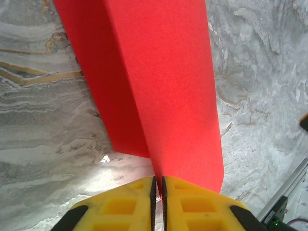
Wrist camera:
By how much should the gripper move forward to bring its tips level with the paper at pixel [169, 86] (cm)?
2.3
